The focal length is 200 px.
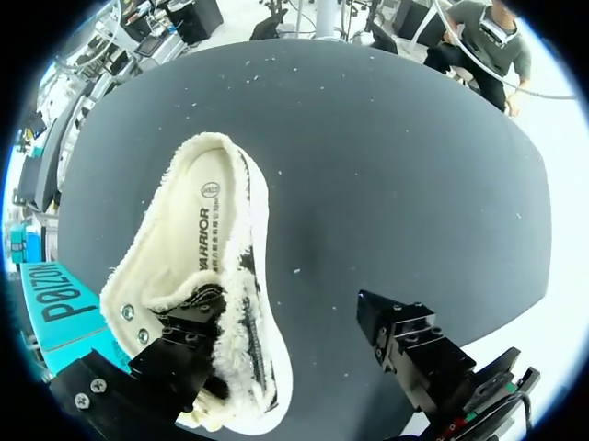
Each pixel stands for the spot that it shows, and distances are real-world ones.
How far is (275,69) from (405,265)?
0.795 feet

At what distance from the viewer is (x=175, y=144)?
6.45 inches

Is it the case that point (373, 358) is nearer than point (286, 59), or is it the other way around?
point (373, 358)

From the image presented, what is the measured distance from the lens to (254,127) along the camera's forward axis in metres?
0.16

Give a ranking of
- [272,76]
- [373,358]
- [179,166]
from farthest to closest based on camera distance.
[272,76] > [373,358] > [179,166]

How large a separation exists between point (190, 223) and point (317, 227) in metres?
0.09

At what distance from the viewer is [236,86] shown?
166 mm

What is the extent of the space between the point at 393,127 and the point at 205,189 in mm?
174

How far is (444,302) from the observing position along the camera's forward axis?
14.3 cm

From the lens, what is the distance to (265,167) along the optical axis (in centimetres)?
15.8

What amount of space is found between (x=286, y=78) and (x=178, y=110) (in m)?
0.13

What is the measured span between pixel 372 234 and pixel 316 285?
0.200ft

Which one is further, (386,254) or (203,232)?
(386,254)

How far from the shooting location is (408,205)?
0.495 ft

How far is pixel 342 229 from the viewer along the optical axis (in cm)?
15.2

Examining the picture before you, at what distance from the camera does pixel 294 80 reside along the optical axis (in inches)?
6.45

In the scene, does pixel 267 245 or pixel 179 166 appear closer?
pixel 179 166

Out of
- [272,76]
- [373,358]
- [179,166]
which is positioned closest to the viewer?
[179,166]

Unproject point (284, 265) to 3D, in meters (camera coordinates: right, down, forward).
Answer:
(-0.012, 0.031, 0.152)

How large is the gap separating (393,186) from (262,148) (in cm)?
11.8

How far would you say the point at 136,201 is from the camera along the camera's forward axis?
16.2 centimetres

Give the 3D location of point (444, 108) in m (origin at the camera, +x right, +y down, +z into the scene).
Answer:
(0.180, -0.145, 0.157)

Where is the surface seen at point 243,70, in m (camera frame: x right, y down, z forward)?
(-0.066, -0.184, 0.168)
